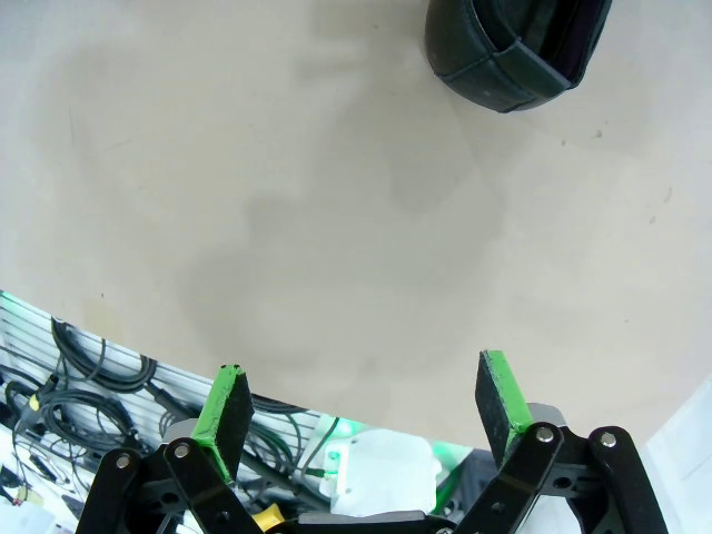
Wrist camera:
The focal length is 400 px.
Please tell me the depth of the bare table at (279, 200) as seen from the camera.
9.6 in
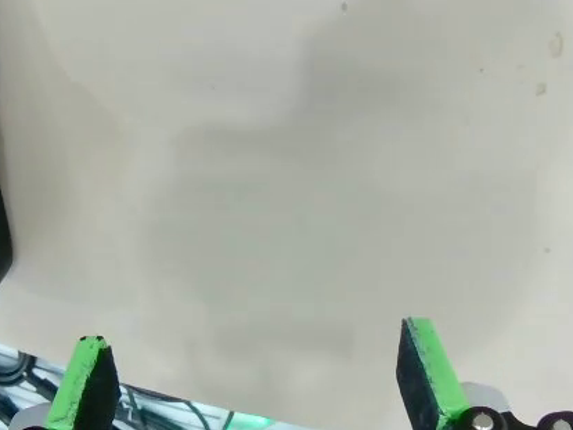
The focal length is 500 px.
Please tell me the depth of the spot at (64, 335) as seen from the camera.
12.9 in
